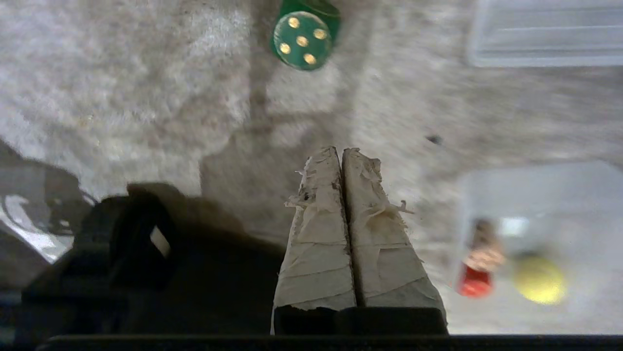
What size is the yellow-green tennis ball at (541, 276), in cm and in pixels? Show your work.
Real size: about 6.4 cm
Edge pixels: (534, 301), (546, 260)
Apparent size = sqrt((546 - 534)^2 + (301 - 260)^2) = 43 px
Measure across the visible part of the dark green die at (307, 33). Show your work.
Real size: about 4.8 cm
Edge pixels: (276, 23), (334, 42)
Apparent size = sqrt((334 - 276)^2 + (42 - 23)^2) = 61 px
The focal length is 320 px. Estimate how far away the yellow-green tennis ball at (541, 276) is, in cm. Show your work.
Distance from the camera = focal length * real size / apparent size = 320 * 6.4 / 43 = 47.6 cm
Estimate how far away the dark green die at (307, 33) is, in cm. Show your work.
Distance from the camera = focal length * real size / apparent size = 320 * 4.8 / 61 = 25.2 cm
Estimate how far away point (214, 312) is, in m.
0.391
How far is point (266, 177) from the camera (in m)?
0.427
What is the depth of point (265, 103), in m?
0.350
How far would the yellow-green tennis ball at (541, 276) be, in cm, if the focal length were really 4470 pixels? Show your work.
Distance from the camera = focal length * real size / apparent size = 4470 * 6.4 / 43 = 665.3 cm
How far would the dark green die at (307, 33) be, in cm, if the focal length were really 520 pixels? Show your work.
Distance from the camera = focal length * real size / apparent size = 520 * 4.8 / 61 = 40.9 cm
